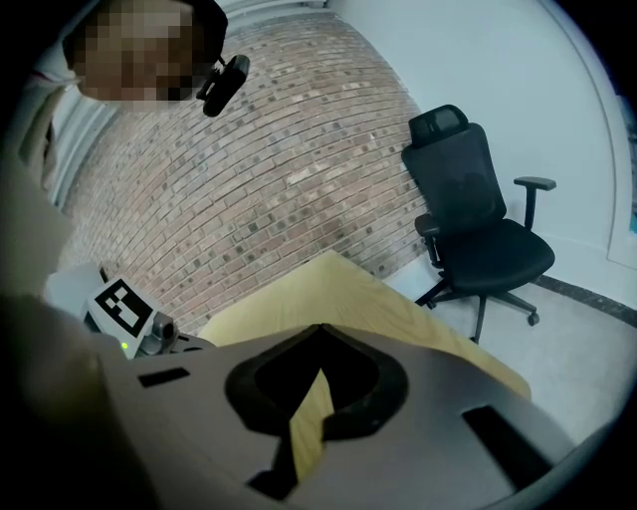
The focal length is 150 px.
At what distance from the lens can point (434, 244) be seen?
0.663 m

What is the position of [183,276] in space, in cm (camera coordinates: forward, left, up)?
(68.5, 78.7, -14.9)

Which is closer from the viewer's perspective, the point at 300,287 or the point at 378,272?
the point at 300,287

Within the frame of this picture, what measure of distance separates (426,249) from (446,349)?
1015 mm

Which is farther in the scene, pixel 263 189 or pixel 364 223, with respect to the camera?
pixel 364 223

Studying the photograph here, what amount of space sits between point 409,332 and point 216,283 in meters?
0.898

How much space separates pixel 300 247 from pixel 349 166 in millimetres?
501

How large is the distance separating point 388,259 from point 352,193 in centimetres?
44.5

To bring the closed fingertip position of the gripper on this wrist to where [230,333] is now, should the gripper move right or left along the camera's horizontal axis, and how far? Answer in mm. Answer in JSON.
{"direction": "left", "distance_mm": 234}

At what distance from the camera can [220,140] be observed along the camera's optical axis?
588 mm

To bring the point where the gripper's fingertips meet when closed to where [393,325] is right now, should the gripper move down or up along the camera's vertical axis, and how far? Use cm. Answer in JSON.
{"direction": "down", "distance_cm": 3.5}

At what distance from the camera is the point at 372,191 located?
76.7 centimetres

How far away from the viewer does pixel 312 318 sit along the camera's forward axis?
9.88 inches

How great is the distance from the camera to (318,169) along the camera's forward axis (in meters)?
0.703

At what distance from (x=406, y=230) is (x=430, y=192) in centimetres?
26.3

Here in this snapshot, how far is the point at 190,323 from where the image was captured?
739 millimetres

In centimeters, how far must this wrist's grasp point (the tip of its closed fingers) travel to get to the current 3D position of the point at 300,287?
30.7

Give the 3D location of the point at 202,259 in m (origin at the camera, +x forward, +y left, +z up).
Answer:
(0.691, 0.635, -0.047)

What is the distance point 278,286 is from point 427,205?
100.3 centimetres

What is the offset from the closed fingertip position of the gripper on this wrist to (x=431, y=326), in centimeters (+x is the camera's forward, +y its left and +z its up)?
(2.1, -12.5, -2.7)

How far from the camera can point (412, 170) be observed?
0.718m

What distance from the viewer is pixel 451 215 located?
639 millimetres

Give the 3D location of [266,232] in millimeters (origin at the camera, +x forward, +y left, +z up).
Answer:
(724, 268, 91)

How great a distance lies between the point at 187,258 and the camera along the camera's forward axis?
0.673 meters

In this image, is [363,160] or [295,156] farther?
[363,160]
